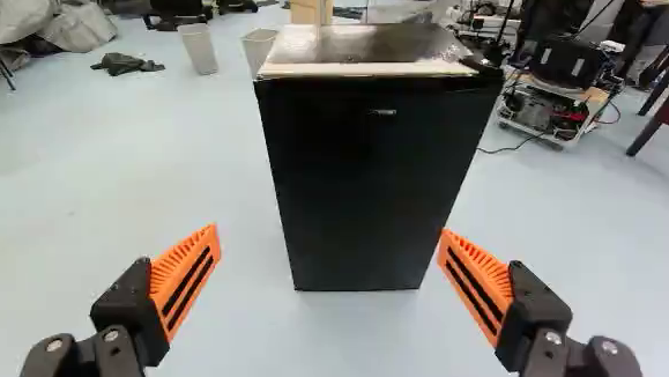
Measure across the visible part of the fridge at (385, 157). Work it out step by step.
Real span ≈ 46.6 cm
Opposite edges: (268, 157), (473, 157)
Apparent span = 473 - 268 = 205 px
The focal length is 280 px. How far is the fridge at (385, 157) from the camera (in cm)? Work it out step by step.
Distance = focal length * real span / apparent span = 280 * 46.6 / 205 = 63.6 cm
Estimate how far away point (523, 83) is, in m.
1.653
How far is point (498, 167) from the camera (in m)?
1.571
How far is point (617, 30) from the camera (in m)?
1.625
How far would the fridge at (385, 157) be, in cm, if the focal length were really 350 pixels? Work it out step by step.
Distance = focal length * real span / apparent span = 350 * 46.6 / 205 = 79.6 cm
